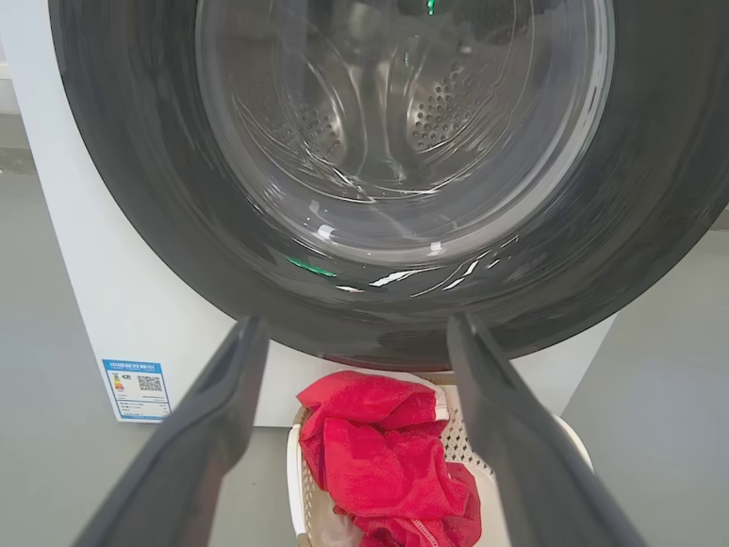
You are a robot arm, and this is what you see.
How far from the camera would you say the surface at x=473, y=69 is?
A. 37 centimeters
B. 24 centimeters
A. 37 centimeters

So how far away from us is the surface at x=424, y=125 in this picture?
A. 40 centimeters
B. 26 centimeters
A. 40 centimeters

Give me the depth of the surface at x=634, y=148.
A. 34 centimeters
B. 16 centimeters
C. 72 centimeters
A. 34 centimeters

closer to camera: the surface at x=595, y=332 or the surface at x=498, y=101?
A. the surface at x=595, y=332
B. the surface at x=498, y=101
B. the surface at x=498, y=101

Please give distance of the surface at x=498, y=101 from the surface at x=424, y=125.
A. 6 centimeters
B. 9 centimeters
A. 6 centimeters

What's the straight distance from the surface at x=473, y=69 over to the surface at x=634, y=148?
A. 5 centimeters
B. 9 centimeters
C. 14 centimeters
C. 14 centimeters

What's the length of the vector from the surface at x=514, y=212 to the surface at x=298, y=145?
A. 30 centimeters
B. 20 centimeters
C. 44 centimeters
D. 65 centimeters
B. 20 centimeters

